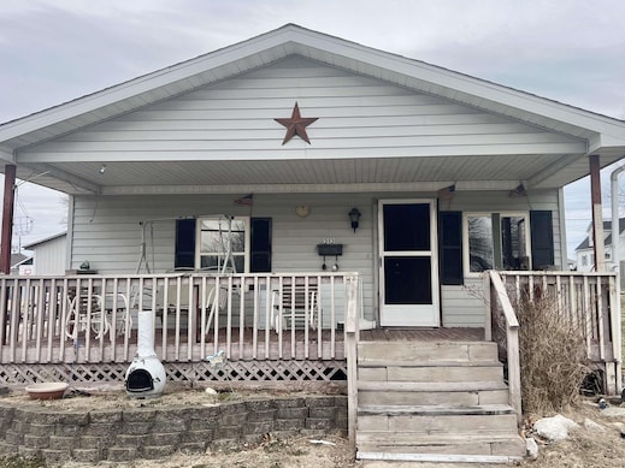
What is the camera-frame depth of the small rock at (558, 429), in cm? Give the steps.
Edges: (534, 433), (577, 423)
Physical span parallel to the image plane ≈ 35.8 cm
Apparent span = √((577 − 534)² + (433 − 423)²) = 44 px
Focal length ≈ 490 px
Depth = focal length × physical span / apparent span = 490 × 35.8 / 44 = 398.7 cm
